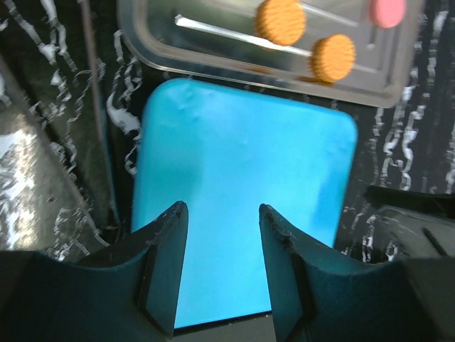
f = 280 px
Relative to the gripper, the silver tray seen at (193,37) is on the left.
The distance between the lens and the silver tray seen at (193,37) is 9.5 inches.
